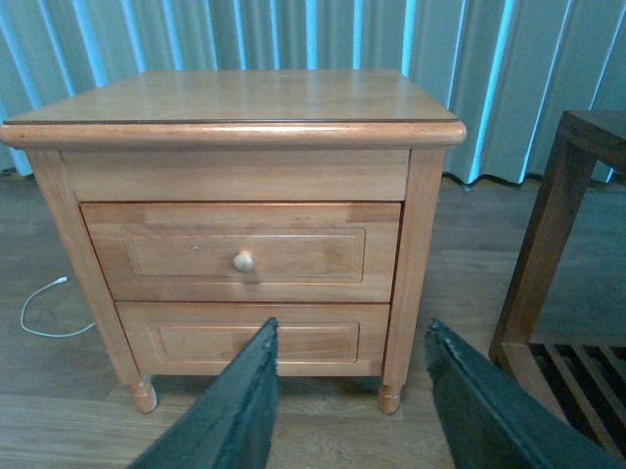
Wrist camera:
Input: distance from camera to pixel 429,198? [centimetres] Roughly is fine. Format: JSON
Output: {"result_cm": 45}
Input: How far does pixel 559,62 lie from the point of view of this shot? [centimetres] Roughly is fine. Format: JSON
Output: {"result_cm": 134}
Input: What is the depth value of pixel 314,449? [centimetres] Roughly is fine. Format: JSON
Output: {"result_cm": 62}
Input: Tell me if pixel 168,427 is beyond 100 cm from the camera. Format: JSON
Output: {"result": false}
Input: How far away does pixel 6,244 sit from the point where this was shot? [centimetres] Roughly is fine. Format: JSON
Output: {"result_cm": 119}
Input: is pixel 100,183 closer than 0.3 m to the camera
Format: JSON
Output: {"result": false}
